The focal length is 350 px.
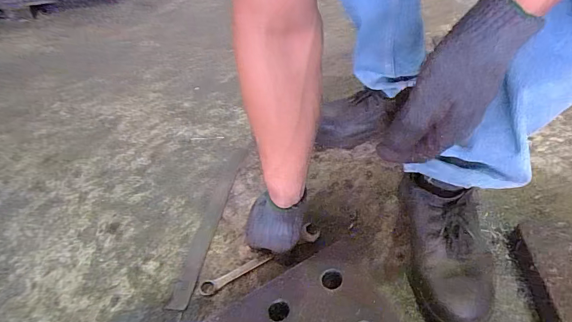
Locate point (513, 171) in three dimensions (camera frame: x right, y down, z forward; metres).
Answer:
(0.270, 0.013, 0.400)

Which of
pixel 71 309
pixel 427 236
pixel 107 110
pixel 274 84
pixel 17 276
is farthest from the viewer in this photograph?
pixel 107 110

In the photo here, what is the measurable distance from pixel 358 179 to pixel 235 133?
0.933 ft

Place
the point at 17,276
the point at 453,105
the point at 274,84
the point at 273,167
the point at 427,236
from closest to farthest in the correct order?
the point at 453,105 < the point at 274,84 < the point at 273,167 < the point at 427,236 < the point at 17,276

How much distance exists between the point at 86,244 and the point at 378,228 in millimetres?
494

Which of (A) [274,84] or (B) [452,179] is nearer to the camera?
(A) [274,84]

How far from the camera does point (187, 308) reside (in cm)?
51.9

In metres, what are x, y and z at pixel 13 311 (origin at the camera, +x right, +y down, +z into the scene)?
(-0.415, 0.230, 0.562)

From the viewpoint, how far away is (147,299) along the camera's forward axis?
21.27 inches

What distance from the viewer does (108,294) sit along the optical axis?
1.820 feet

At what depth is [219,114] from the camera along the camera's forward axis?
808mm

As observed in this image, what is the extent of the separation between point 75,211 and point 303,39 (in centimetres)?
56.7

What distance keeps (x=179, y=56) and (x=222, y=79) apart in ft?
0.618

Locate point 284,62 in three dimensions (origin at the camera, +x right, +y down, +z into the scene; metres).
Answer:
(0.000, -0.089, 0.325)

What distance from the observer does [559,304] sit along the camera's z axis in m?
0.403

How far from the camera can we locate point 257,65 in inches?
12.69

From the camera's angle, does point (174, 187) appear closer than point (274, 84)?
No

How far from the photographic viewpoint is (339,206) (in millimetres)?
602

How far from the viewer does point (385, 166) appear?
2.133ft

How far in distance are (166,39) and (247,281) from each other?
2.583 feet

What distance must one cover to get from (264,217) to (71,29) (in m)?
0.989

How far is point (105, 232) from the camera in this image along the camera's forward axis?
2.081 ft

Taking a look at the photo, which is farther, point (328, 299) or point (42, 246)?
point (42, 246)
